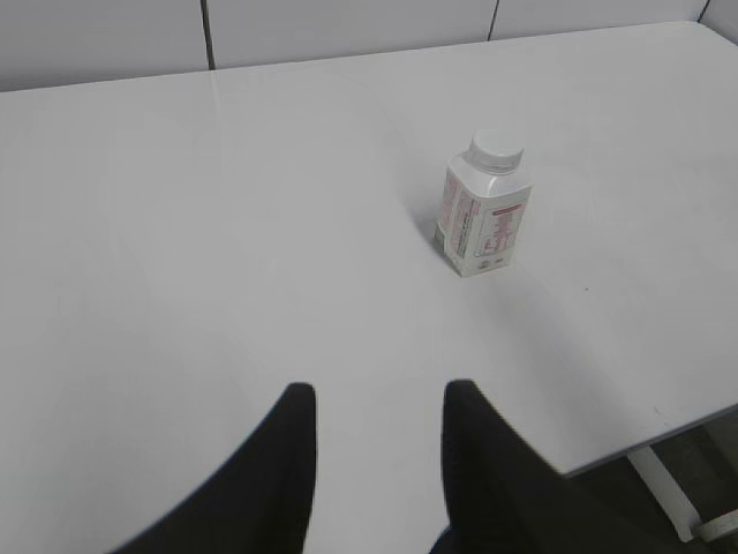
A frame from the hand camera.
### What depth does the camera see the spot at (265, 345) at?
15.5in or so.

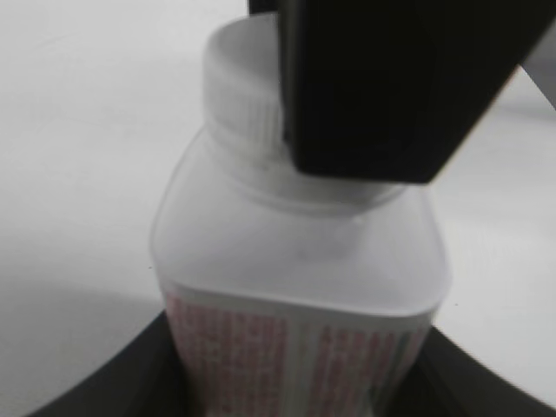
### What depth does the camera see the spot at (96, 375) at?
3.0in or so.

